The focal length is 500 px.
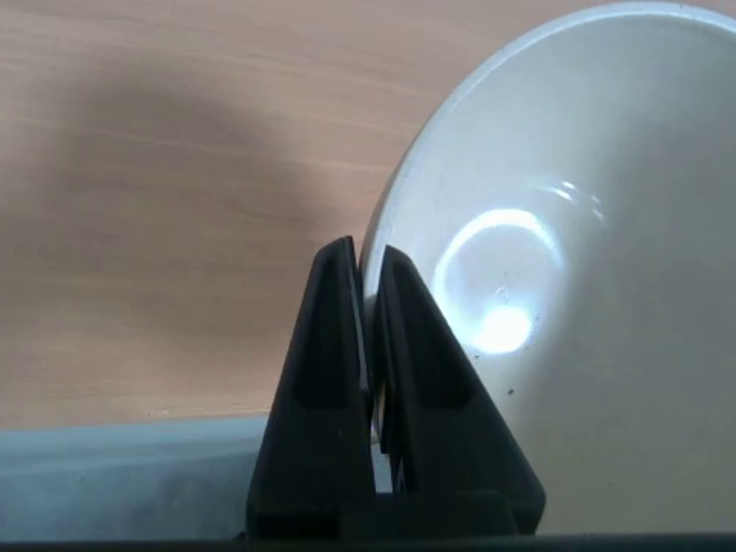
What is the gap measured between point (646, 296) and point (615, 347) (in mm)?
20

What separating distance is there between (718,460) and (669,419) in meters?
0.016

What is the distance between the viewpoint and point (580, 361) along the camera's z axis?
0.180m

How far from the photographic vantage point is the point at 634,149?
0.160 metres

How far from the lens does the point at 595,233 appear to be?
0.176 meters

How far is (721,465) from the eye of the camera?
148 mm

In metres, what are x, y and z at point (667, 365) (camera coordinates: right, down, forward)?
(0.097, 0.029, 0.169)

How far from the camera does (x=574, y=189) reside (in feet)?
0.552

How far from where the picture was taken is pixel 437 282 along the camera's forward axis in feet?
0.538

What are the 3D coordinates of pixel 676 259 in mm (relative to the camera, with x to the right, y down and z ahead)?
(100, -5, 169)

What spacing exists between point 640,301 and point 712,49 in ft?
0.260

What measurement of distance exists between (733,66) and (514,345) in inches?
3.91

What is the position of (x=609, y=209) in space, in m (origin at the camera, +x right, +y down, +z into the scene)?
(0.080, -0.022, 0.172)

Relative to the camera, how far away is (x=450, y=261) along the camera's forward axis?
0.537 ft

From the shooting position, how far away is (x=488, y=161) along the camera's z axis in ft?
0.493

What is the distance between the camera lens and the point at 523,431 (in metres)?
0.176

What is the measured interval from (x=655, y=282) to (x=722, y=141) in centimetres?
4.7
